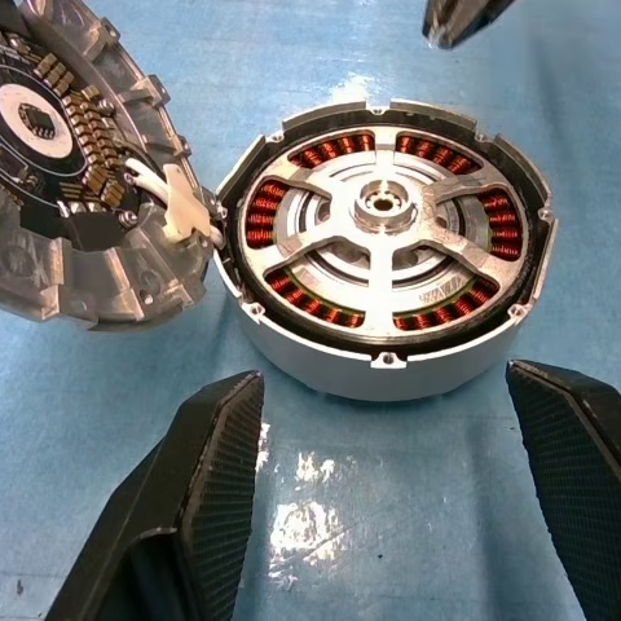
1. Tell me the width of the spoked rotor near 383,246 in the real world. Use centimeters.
8.0 cm wide.
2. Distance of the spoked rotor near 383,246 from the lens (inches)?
I'd estimate 5.0 in.
